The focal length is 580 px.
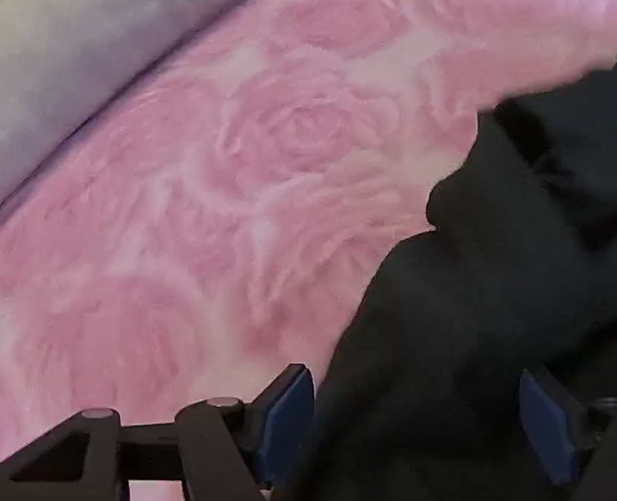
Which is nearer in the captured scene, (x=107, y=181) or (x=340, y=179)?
(x=340, y=179)

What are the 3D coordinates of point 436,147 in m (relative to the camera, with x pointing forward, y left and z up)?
(0.327, -0.074, 0.060)

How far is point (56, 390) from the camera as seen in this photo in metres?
0.327

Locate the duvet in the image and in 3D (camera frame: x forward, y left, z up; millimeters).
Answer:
(44, 1), at (442, 243, 214)

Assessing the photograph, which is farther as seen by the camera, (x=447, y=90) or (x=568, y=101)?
(x=447, y=90)

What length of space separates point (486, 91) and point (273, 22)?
8.52 inches

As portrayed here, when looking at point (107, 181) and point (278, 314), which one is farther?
point (107, 181)

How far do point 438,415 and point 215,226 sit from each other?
0.214m

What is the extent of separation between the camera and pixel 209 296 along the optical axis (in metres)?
0.322

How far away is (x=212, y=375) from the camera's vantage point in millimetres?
291

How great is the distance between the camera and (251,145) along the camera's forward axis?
384 millimetres

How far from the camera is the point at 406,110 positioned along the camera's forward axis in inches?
13.90

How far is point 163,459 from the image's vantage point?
9.5cm

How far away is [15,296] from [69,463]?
350 millimetres

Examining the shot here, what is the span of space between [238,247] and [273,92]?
0.137m

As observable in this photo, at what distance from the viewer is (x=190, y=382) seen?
29.4 centimetres

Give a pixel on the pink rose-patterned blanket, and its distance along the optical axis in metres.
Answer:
(243,176), 0.369 metres

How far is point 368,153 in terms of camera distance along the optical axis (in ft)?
1.122

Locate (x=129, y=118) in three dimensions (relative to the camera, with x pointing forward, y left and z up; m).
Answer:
(0.460, 0.152, 0.108)
